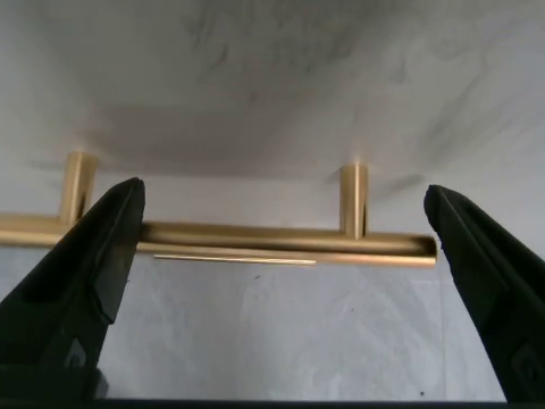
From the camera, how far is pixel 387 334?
1.710 ft

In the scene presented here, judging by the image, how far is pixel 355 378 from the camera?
1.671 feet

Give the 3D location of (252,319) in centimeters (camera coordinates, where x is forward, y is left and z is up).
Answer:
(51.3, 2.8, -15.9)

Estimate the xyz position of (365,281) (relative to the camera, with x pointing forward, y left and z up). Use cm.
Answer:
(53.3, -13.1, -10.9)

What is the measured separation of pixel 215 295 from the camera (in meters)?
0.517

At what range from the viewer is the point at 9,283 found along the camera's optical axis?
0.513m

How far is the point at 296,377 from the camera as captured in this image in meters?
0.505

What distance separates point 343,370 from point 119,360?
0.996 ft

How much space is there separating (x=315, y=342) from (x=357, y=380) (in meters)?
0.075

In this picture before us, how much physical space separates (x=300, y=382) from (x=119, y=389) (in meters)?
0.242

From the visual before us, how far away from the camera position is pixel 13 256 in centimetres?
52.0

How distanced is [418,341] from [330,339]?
122 mm

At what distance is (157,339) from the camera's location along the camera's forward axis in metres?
0.502

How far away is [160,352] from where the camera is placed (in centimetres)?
49.9

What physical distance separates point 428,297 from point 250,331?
25.6cm

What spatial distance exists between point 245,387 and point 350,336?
158 millimetres

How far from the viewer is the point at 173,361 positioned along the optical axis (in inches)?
19.59

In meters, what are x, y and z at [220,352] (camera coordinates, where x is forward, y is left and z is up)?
(0.503, 0.070, -0.202)
